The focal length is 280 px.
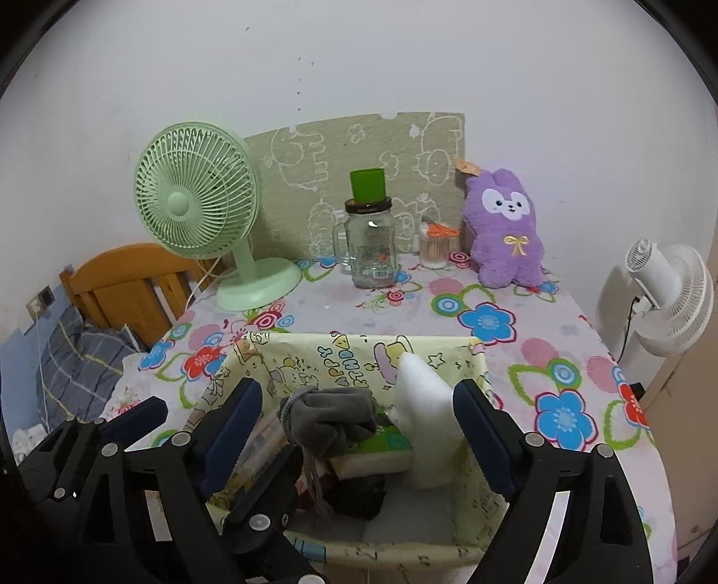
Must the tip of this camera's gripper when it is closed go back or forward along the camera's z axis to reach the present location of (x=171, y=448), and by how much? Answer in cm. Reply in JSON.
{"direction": "back", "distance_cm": 6.7}

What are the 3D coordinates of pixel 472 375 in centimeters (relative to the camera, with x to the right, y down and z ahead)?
(7.9, 4.6, 17.3)

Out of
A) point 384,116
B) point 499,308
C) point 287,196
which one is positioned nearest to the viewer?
point 499,308

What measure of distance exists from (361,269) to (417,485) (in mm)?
324

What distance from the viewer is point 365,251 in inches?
16.13

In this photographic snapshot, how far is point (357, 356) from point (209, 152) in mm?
307

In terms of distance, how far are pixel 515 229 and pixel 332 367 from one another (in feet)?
1.183

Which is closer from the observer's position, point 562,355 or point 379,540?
point 379,540

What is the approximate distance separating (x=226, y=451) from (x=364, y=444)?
10.7 centimetres

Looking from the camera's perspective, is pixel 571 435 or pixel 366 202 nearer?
pixel 571 435

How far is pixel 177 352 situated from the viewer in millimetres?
368

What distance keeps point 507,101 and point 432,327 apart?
448mm

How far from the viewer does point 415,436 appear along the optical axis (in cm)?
17.0

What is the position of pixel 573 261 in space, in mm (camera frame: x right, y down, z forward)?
(517, -110, 505)

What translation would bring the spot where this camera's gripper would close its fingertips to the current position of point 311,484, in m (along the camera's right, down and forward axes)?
(-0.031, 0.079, 0.023)

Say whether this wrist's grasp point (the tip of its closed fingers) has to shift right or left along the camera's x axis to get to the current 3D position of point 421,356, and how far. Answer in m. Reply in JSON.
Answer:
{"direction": "right", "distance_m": 0.046}

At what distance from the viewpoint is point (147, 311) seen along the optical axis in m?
0.704

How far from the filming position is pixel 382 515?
0.164 meters

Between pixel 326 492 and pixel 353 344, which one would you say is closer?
pixel 326 492

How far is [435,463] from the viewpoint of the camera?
6.20 inches

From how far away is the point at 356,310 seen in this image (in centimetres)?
40.8

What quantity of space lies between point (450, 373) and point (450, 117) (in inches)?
17.68

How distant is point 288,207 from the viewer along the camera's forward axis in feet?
1.735

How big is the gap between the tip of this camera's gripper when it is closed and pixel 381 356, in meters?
0.080

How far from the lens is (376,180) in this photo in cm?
36.6

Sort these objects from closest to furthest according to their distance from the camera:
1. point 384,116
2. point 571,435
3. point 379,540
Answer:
point 379,540 < point 571,435 < point 384,116

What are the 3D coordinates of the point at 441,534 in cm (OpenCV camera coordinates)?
(6.1, 16.4, 14.3)
